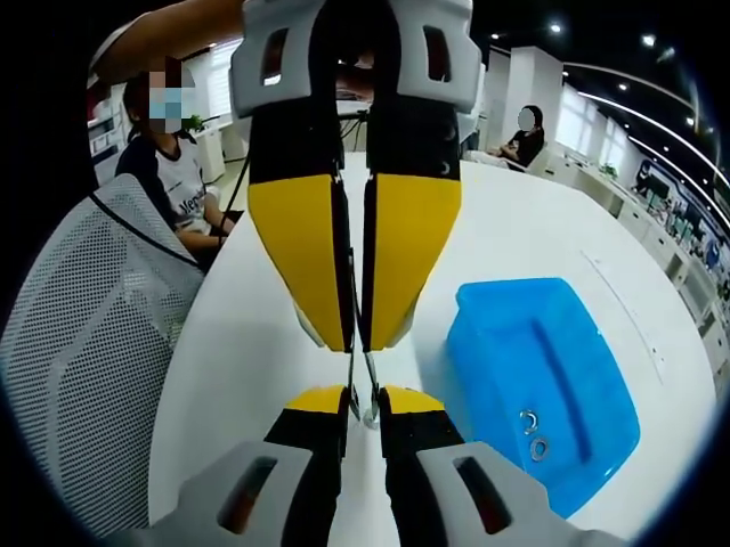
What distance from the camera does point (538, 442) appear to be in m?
0.108

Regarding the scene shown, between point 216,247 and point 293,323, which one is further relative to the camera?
point 216,247

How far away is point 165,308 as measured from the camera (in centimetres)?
17.6

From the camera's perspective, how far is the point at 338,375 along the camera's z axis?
0.158m

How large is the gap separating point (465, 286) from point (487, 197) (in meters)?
0.355

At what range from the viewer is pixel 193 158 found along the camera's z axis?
0.541 meters

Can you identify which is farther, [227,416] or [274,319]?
[274,319]

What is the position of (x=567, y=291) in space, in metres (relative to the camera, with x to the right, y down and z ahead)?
(0.173, 0.011, 0.156)

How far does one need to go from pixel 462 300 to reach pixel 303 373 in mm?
119

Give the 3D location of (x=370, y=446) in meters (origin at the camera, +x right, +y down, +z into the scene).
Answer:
(0.001, 0.102, 0.122)

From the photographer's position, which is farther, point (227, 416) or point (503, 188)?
point (503, 188)

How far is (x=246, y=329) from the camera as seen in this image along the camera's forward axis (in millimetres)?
180

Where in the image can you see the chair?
(80, 342)

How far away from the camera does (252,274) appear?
229mm

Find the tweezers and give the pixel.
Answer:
(371, 372)

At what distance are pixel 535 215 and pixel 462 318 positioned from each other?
1.273ft

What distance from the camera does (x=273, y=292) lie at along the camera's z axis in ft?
0.697

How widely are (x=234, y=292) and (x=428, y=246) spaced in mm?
213

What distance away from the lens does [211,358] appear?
15.5cm
